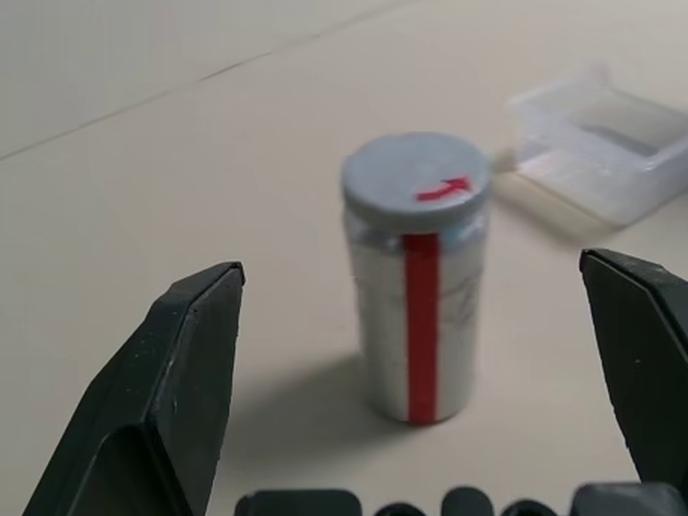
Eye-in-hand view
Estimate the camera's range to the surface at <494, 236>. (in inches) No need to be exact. Around 13in.
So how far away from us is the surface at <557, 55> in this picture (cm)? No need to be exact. Around 51cm.
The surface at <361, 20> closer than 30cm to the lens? No.
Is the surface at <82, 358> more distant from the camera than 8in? Yes.
